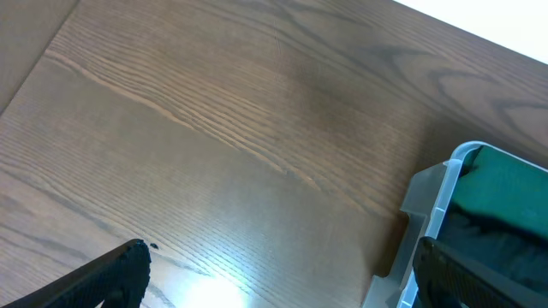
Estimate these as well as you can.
Measure the gap from the fingertips to the container near (426, 205).
Answer:
290 mm.
